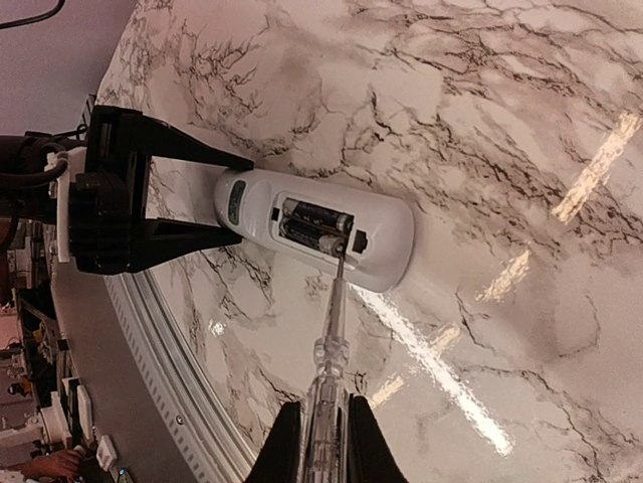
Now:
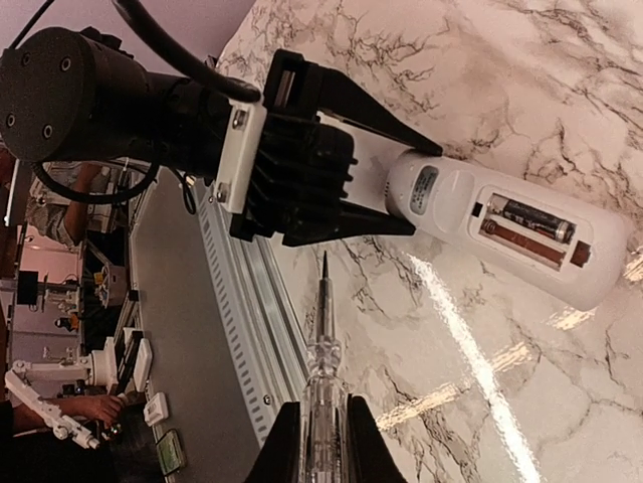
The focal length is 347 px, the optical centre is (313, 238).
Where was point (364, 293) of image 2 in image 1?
[227, 300]
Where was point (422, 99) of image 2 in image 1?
[248, 100]
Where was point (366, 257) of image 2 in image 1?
[222, 264]
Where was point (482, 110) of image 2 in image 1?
[299, 97]
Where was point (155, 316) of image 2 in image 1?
[84, 361]
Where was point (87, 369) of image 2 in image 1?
[40, 428]
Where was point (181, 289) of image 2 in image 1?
[96, 329]
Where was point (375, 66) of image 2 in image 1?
[211, 78]
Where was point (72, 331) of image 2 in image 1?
[27, 396]
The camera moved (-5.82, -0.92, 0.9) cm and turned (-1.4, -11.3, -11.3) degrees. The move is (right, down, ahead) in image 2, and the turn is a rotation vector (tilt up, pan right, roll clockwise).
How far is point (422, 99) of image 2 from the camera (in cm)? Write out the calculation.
Same point in image 1: (248, 100)
Lens distortion: too large to triangulate
Estimated depth: about 22.9 cm
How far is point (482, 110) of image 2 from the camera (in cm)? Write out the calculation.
Same point in image 1: (299, 97)
Lens distortion: too large to triangulate
Estimated depth: about 19.2 cm
